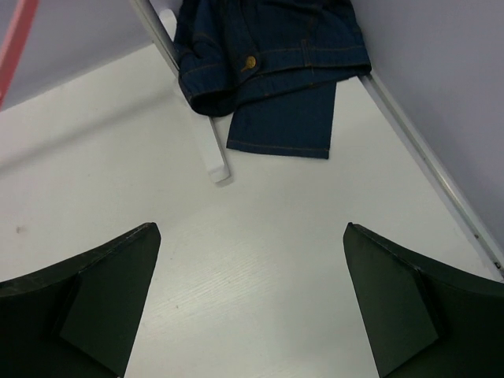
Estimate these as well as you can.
**Question:** teleop check: sideways distance from claw to the trousers near (285, 124)?
**Answer:** Right 5.6 centimetres

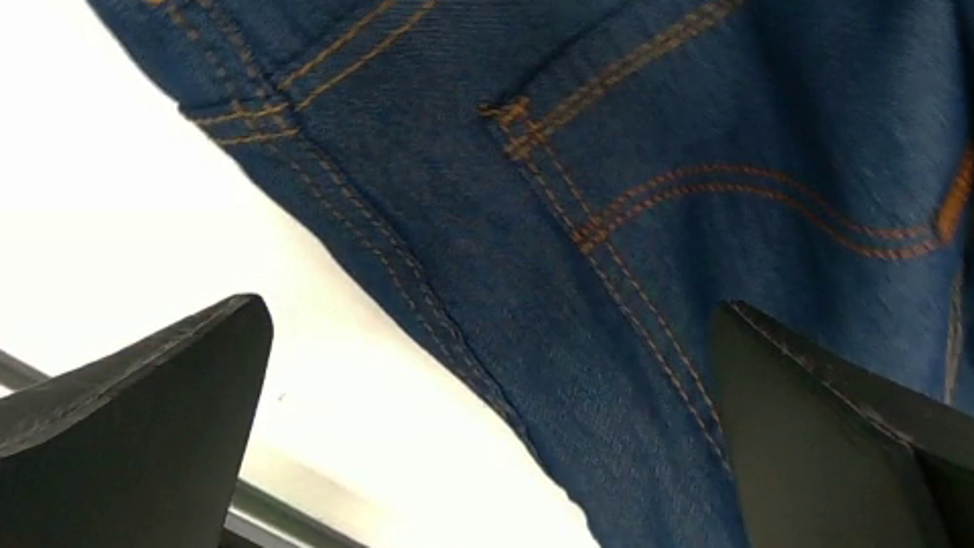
**Question:** teleop check: sideways distance from claw to the trousers near (729, 27)?
**Answer:** Right 5.8 centimetres

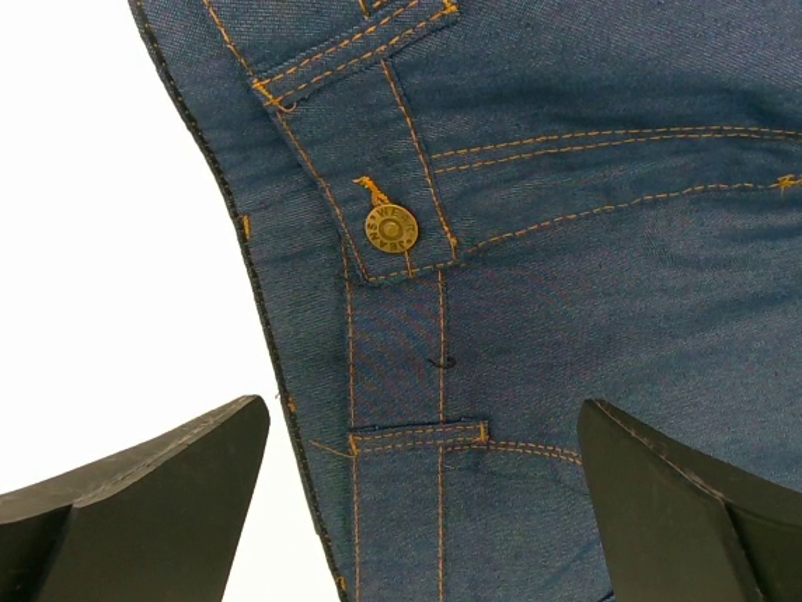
**Question:** teleop check: sideways distance from claw to the trousers near (631, 253)?
**Answer:** Right 8.5 centimetres

